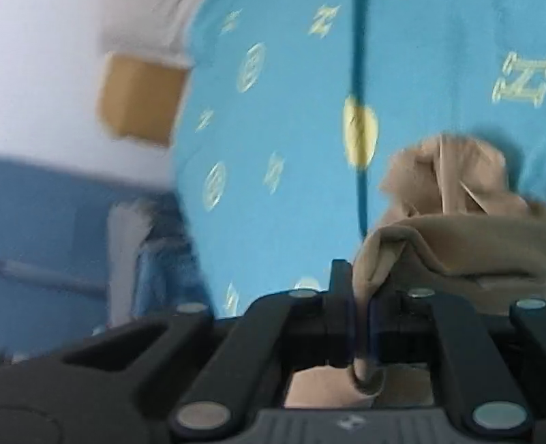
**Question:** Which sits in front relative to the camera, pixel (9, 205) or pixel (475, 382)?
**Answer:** pixel (475, 382)

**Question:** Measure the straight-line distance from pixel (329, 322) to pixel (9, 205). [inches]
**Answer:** 59 inches

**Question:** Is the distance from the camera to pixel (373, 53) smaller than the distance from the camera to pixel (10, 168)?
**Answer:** yes

